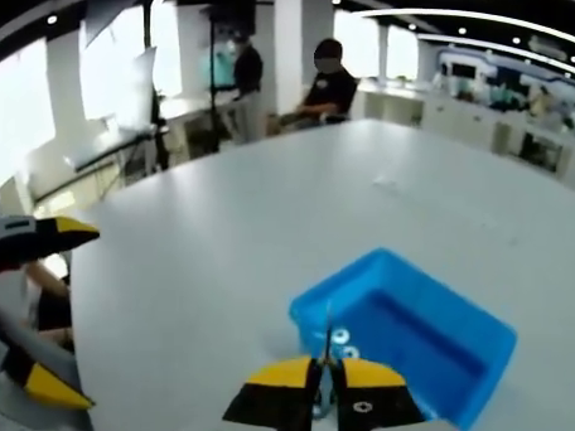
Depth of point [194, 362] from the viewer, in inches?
~8.8in
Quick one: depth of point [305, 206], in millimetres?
~464mm
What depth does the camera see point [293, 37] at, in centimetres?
~331.3cm
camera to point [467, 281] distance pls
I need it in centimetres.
~27.6cm
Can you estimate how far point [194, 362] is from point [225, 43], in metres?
~1.848m
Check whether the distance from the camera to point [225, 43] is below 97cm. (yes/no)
No
